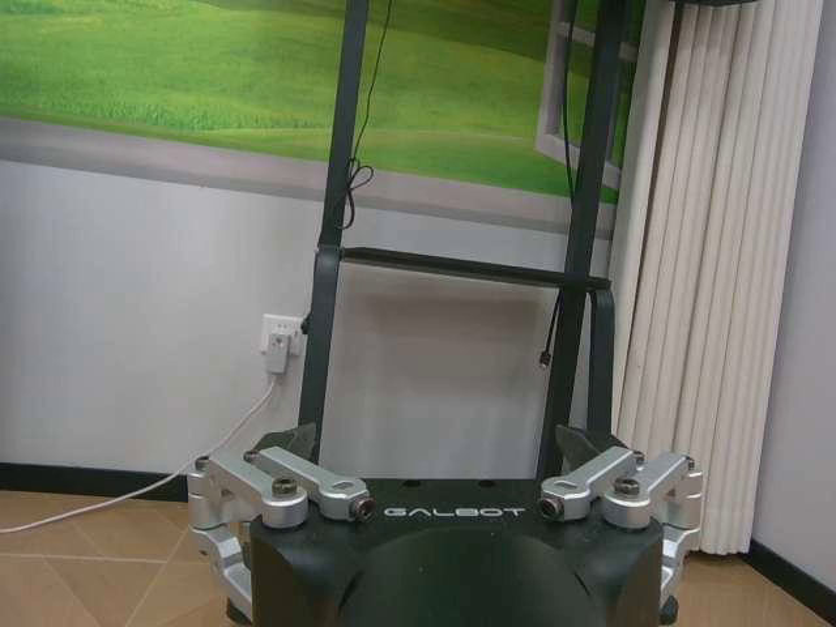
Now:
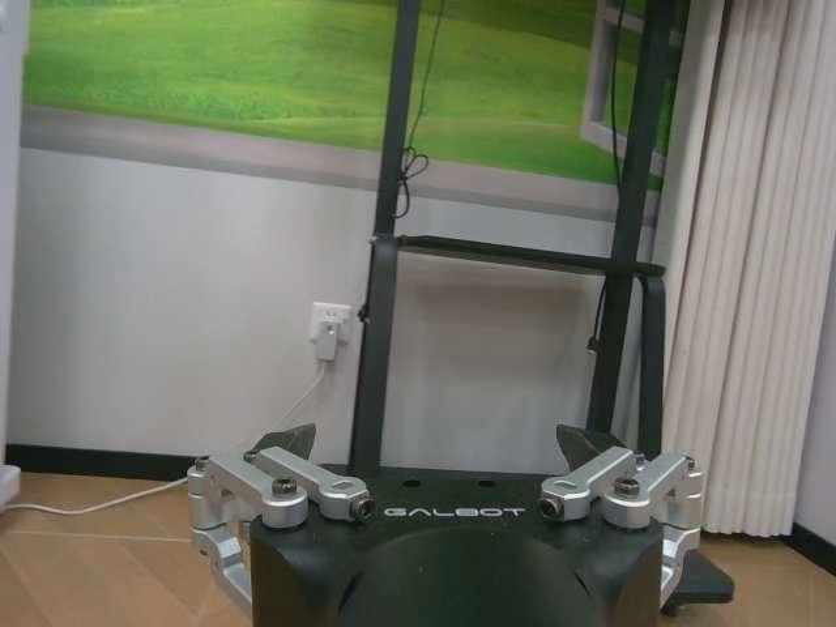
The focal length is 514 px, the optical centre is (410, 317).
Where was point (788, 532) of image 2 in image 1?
[745, 549]
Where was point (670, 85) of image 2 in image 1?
[625, 98]
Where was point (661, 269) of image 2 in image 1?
[609, 283]
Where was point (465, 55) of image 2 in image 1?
[418, 67]
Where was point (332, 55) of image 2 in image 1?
[283, 66]
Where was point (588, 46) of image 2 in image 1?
[542, 59]
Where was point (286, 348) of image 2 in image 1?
[236, 360]
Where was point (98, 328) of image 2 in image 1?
[42, 339]
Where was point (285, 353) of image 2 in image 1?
[234, 365]
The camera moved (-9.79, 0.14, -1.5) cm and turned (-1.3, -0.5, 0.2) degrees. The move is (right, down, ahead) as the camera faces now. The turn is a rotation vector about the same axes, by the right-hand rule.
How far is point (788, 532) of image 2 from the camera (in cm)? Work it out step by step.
In image 1: (745, 549)
Lens distortion: small
With the camera's turn undone = (745, 549) rotated by (1.3, 0.5, -0.2) degrees = (749, 535)
Parallax in x = 749 − 788 = -39 px
Pixels from centre = 749 − 410 = 339 px
Depth = (focal length × move right − pixels from centre × move ahead) ÷ parallax = (514 × (-9.79) − 339 × (-1.5)) ÷ (-39) = (-5032.06 − (-508.5)) ÷ (-39) = -4523.56 ÷ (-39) = 116.0 cm
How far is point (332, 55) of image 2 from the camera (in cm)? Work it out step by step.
In image 1: (283, 66)
Lens distortion: small
With the camera's turn undone = (283, 66) rotated by (1.3, 0.5, -0.2) degrees = (285, 52)
Parallax in x = 285 − 332 = -47 px
Pixels from centre = 285 − 410 = -125 px
Depth = (focal length × move right − pixels from centre × move ahead) ÷ parallax = (514 × (-9.79) − (-125) × (-1.5)) ÷ (-47) = (-5032.06 − 187.5) ÷ (-47) = -5219.56 ÷ (-47) = 111.1 cm
